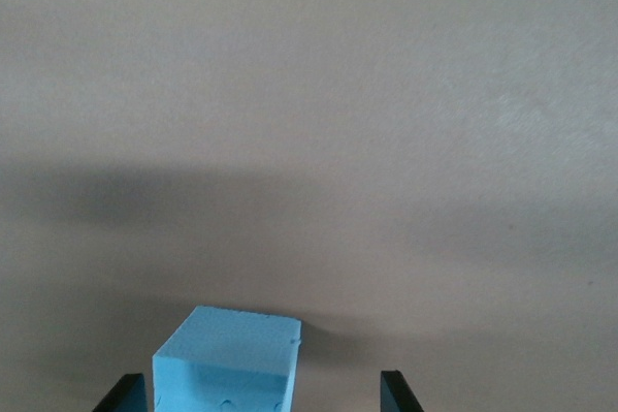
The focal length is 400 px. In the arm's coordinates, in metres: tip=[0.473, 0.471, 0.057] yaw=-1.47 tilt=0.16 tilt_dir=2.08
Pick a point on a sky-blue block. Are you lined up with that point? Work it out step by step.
Sky-blue block: at (226, 400)
Spot straight below the gripper: (264, 381)
Gap right in the picture ≈ -0.016 m
Gap up in the picture ≈ -0.006 m
Picture right, in the arm's axes = (cos(yaw), sin(yaw)) = (cos(-1.47), sin(-1.47)) = (0.101, -0.995)
Picture up, in the arm's axes = (-sin(yaw), cos(yaw)) = (0.995, 0.101)
Move = gap right × picture right + gap up × picture up = -0.016 × (0.101, -0.995) + (-0.006) × (0.995, 0.101) = (-0.008, 0.015) m
Goal = tip + move = (0.473, 0.471) + (-0.008, 0.015) = (0.465, 0.486) m
Length of the move = √((-0.008)² + 0.015²) = 0.017 m
Lined up (within 0.02 m)? 0.017 < 0.02, so yes
